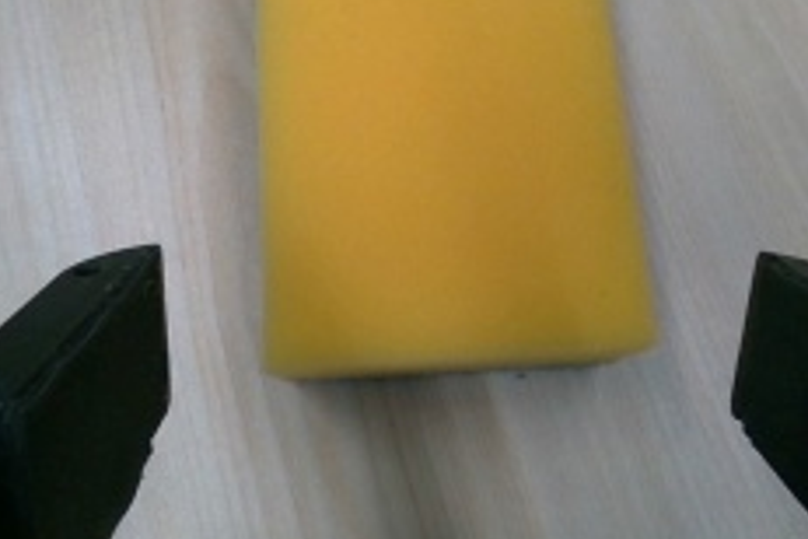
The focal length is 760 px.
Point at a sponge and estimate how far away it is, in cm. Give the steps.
Position in the image: (456, 246)
Edge pixels: (265, 106), (621, 93)
Apparent span = √((621 − 265)² + (106 − 93)²) = 356 px
Real span ≈ 6.7 cm
Distance = focal length × real span ÷ apparent span = 760 × 6.7 ÷ 356 = 14.3 cm
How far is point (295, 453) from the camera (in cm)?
16.1
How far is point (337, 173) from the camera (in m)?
0.14
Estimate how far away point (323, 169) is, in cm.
14.0
